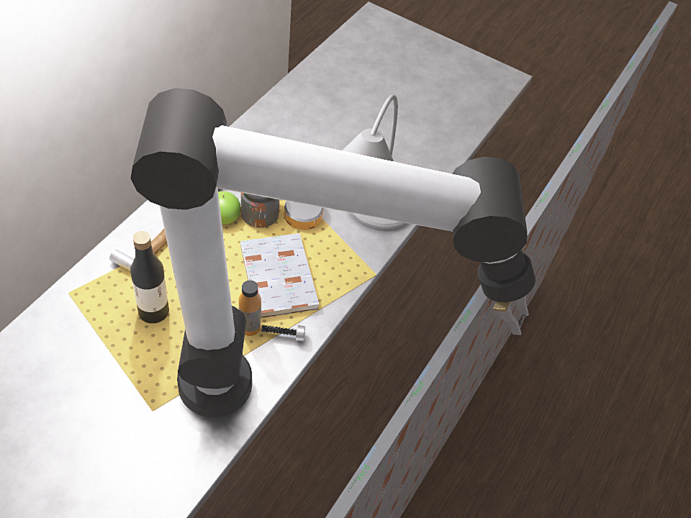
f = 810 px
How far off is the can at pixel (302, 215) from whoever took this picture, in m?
About 1.74 m.

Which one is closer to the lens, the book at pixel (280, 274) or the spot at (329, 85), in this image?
The book at pixel (280, 274) is closer to the camera.

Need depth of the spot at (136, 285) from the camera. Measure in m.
Its depth is about 1.49 m.

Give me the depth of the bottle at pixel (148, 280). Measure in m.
That's 1.47 m.

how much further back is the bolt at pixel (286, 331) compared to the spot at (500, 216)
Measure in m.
Roughly 0.48 m farther from the camera.

